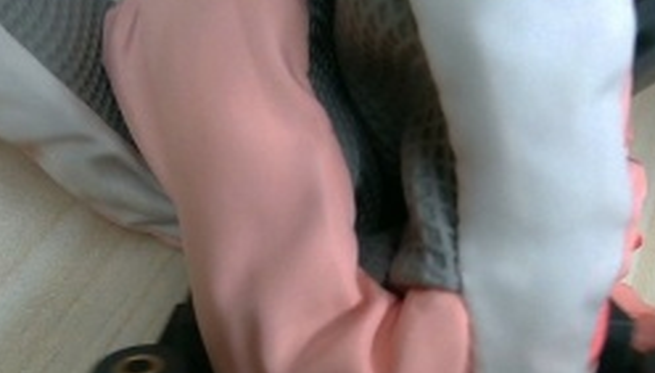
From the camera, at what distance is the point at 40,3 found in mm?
83

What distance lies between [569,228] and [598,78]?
1.6cm

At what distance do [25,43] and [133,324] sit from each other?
4.9 centimetres

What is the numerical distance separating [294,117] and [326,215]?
1.2 centimetres

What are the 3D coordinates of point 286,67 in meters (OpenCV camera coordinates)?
(-0.005, -0.014, 0.069)

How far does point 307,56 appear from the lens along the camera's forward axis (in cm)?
7.2

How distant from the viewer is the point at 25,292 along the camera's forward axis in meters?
0.095

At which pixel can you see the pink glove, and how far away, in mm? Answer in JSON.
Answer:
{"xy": [297, 247], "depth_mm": 67}

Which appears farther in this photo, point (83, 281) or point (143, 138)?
point (83, 281)

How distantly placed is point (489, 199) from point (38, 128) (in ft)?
0.199

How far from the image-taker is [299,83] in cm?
6.9

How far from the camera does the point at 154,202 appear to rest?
0.086 metres

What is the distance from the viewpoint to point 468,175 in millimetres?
65

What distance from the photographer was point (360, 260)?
0.238 feet

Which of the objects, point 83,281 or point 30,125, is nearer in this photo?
point 30,125

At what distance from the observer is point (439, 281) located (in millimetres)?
66

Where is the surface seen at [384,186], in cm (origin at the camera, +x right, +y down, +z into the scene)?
(0.8, 0.0, 7.7)
